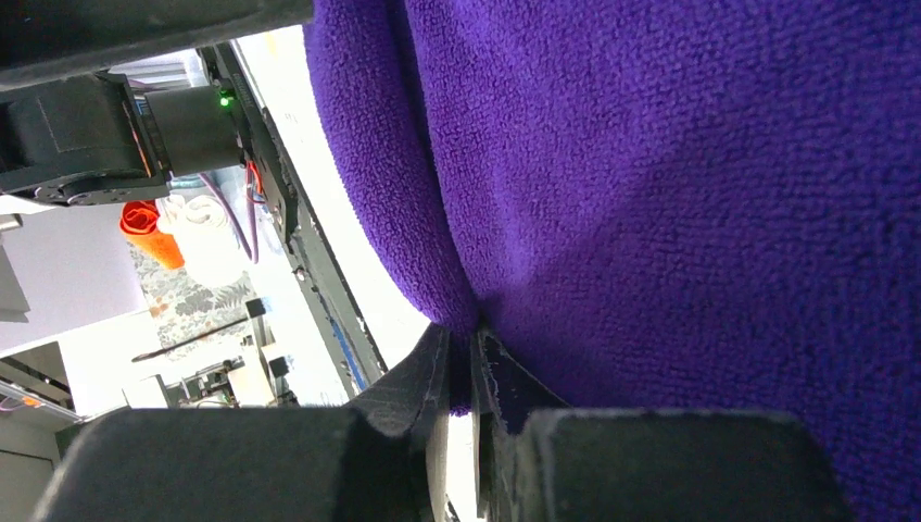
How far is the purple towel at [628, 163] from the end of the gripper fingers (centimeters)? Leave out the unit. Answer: 8.7
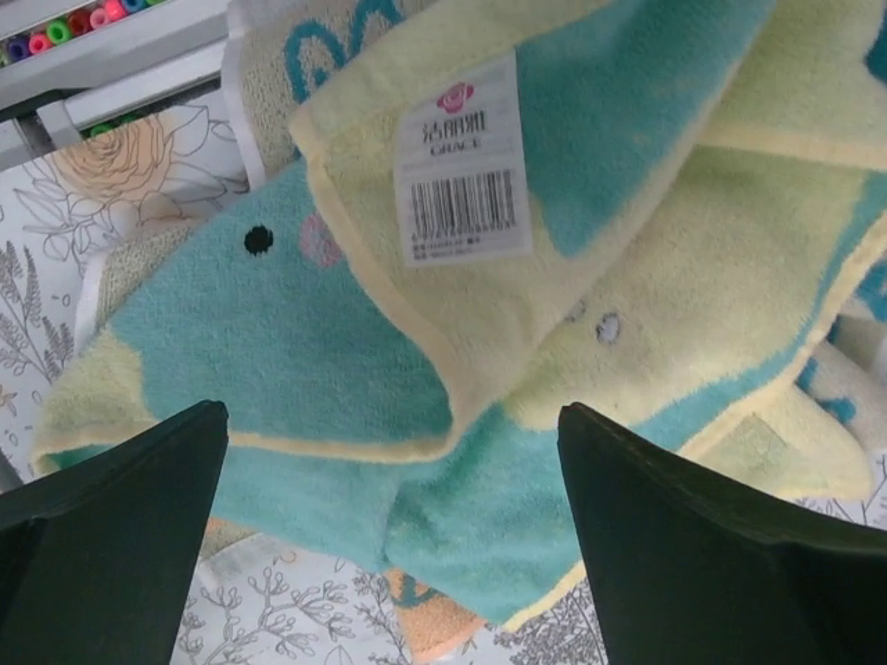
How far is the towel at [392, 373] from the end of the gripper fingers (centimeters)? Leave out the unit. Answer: 1.8
